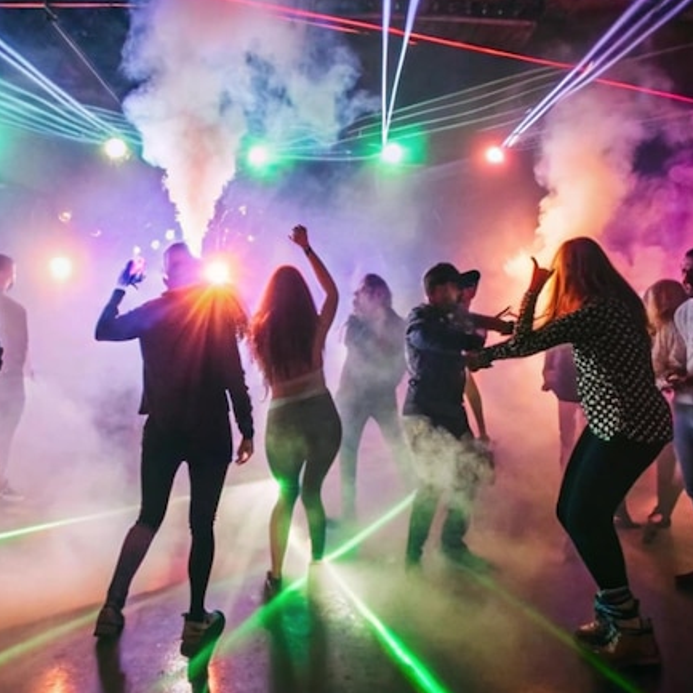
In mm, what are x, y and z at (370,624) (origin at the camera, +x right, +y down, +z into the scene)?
(123, 1554, 3433)

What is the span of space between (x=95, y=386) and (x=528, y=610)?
962 cm

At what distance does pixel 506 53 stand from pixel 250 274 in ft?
29.3

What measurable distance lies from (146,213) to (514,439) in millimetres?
9814

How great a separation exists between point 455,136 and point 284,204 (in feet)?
15.9

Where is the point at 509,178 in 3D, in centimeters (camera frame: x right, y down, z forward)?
(314, -329, 1185)

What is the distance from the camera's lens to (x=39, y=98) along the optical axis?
9583 mm

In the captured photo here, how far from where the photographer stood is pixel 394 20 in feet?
22.5

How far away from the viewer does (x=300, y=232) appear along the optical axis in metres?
3.82

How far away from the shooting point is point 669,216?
9.44 metres

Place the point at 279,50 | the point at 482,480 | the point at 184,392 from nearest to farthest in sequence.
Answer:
the point at 184,392 < the point at 482,480 < the point at 279,50

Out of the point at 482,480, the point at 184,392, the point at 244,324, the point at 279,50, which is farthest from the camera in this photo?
the point at 279,50

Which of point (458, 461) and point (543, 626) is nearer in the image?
point (543, 626)

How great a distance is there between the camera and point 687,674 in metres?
3.11

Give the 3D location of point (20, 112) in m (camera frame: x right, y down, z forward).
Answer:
(-6.06, -4.34, 10.40)

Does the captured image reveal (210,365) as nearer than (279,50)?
Yes

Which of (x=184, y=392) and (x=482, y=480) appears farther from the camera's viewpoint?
(x=482, y=480)

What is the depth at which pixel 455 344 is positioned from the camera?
407 cm

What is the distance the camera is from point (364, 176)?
13399 mm

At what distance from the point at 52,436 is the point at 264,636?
20.0ft

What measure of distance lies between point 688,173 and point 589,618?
7810 mm

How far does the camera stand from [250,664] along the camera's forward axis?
2.96m

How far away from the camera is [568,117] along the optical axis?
960 centimetres
